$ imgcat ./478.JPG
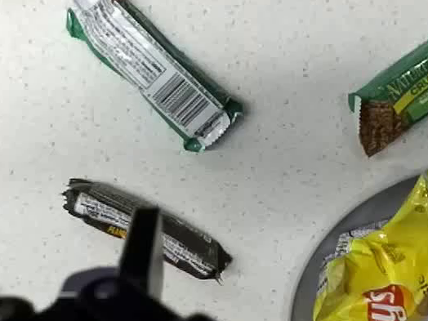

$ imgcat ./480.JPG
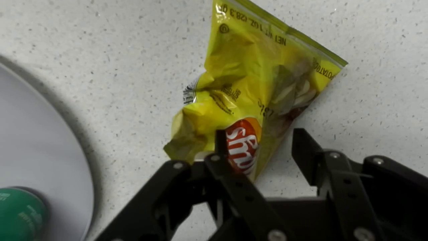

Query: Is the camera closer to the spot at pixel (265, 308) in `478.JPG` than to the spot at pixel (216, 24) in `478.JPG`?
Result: no
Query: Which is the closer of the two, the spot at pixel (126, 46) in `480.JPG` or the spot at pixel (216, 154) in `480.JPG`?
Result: spot at pixel (216, 154) in `480.JPG`
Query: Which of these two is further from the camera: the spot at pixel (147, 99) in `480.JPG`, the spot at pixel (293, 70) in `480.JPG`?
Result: spot at pixel (147, 99) in `480.JPG`
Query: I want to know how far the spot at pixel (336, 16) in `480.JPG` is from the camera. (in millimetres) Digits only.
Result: 206
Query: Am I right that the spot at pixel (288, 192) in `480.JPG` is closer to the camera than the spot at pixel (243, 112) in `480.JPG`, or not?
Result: no
